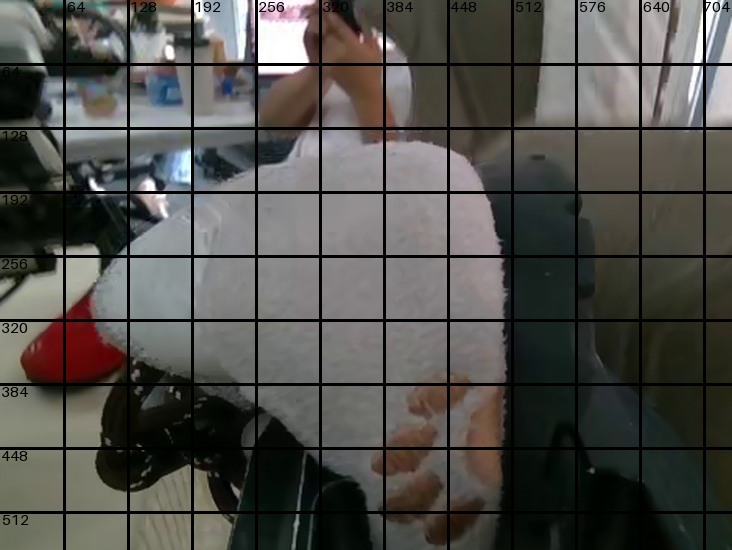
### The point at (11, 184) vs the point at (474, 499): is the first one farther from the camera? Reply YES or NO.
YES

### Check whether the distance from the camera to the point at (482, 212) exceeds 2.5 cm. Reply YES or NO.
YES

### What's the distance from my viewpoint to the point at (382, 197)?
6 cm

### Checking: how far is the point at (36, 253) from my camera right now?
23 cm

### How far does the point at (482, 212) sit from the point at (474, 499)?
3 cm

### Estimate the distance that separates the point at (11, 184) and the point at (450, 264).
22 cm

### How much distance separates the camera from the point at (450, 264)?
6 cm

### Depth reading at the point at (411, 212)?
6 cm

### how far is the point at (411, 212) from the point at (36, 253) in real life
22 cm

